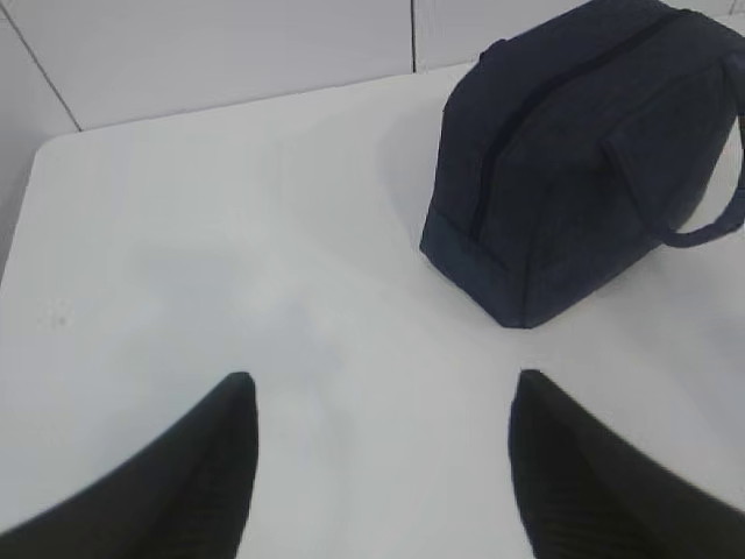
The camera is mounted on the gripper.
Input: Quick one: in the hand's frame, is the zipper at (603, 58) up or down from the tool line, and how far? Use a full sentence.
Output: The gripper's vertical error to the zipper at (603, 58), expressed in its own frame, is 6.5 centimetres up.
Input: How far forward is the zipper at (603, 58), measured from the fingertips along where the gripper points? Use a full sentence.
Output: The axial distance from the jaws to the zipper at (603, 58) is 27.2 centimetres.
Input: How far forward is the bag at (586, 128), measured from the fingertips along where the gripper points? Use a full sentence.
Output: The axial distance from the jaws to the bag at (586, 128) is 23.9 centimetres.
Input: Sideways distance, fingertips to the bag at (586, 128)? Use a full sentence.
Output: The lateral move that lines the hand up with the bag at (586, 128) is 11.9 centimetres right.
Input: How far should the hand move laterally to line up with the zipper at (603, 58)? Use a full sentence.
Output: The side offset from the fingertips to the zipper at (603, 58) works out to 13.5 centimetres right.
